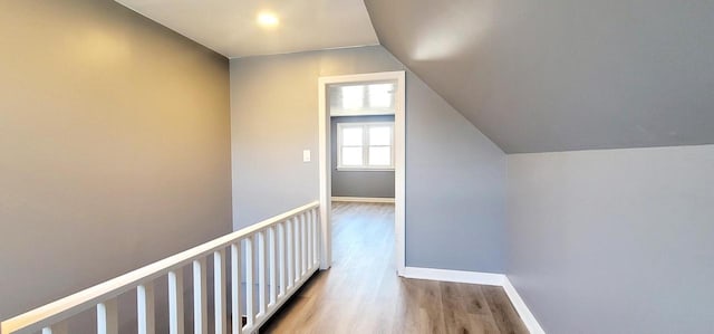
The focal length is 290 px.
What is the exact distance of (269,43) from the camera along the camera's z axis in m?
2.50

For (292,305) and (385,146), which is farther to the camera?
(385,146)

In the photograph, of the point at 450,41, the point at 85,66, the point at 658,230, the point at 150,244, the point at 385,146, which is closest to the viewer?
the point at 658,230

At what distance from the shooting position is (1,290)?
138 centimetres

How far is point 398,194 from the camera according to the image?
261cm

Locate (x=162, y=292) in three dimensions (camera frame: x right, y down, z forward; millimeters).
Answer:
(-1526, 979, 2248)

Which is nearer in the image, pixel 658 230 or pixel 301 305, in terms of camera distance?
pixel 658 230

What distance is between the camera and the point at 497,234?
244 cm

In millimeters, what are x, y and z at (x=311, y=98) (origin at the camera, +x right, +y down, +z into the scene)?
(-427, -644, 2713)

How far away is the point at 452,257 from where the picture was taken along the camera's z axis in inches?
99.7

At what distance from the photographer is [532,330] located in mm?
1763

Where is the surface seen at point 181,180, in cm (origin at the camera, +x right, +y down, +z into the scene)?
(-147, 11, 240)

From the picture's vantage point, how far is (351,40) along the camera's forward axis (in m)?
2.48

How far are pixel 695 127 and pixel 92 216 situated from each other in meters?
2.69

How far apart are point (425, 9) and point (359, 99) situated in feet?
13.2

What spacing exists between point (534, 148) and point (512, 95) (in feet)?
1.94

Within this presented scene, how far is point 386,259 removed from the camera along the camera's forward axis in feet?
10.0

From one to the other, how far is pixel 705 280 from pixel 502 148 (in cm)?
169

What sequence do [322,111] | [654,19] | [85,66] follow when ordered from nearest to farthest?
[654,19]
[85,66]
[322,111]

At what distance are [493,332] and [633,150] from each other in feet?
4.61

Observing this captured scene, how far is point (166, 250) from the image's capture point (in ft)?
7.47

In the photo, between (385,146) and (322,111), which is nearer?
(322,111)

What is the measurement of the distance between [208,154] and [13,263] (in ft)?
4.60
